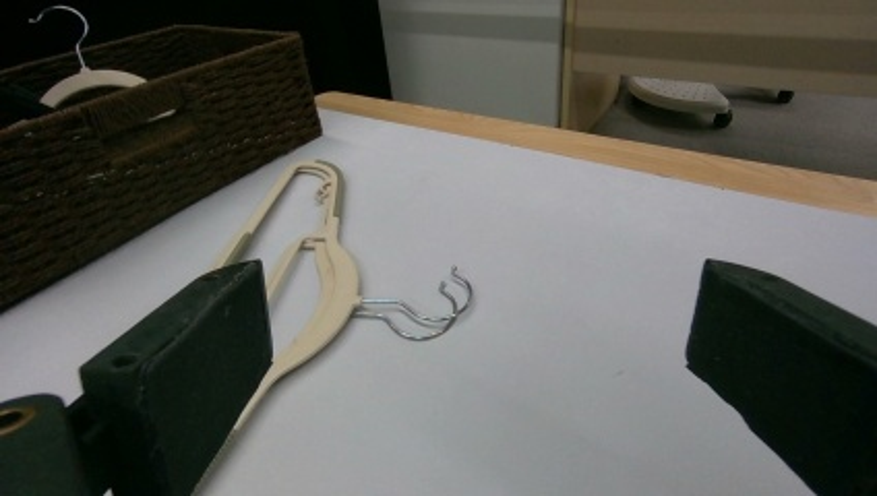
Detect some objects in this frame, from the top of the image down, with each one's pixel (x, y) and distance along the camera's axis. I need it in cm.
office chair: [677, 96], 167.8 cm
brown wicker basket: [214, 106], 44.2 cm
beige plastic hanger: [340, 298], 32.6 cm

